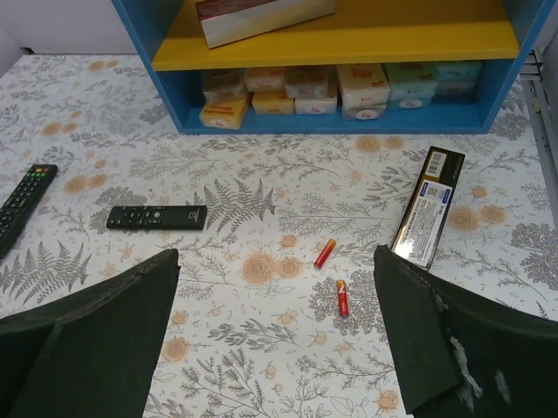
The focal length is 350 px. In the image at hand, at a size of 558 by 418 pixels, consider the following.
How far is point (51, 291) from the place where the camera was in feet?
1.570

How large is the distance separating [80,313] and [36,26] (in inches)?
40.01

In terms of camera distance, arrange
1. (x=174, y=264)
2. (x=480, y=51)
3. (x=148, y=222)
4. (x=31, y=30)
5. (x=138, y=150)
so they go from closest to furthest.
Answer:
1. (x=174, y=264)
2. (x=480, y=51)
3. (x=148, y=222)
4. (x=138, y=150)
5. (x=31, y=30)

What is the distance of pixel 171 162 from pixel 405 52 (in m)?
0.391

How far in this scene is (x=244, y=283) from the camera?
0.448 metres

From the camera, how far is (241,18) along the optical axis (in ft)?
1.553

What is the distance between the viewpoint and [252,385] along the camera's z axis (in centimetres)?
38.1

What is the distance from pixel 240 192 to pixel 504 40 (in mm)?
400

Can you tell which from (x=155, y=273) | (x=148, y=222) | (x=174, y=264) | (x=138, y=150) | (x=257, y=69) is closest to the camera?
(x=155, y=273)

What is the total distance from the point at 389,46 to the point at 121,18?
1.159ft

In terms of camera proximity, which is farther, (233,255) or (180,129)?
(180,129)

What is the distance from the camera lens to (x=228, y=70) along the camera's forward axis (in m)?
0.590

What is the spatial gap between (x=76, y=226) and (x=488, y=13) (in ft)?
2.193

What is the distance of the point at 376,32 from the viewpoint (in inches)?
18.53

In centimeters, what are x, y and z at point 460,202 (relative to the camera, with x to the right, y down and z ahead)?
(24.8, -0.9, 47.1)

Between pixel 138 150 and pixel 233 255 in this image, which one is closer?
pixel 233 255

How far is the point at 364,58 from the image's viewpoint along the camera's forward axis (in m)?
0.451

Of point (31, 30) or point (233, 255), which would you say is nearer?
point (233, 255)

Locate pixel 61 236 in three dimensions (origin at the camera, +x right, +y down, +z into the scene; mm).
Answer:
(-336, 43, 529)

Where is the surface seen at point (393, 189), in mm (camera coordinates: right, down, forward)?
(165, -28, 498)

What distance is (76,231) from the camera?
1.740 feet

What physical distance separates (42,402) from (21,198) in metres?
0.618

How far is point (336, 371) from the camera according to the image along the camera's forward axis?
14.88 inches
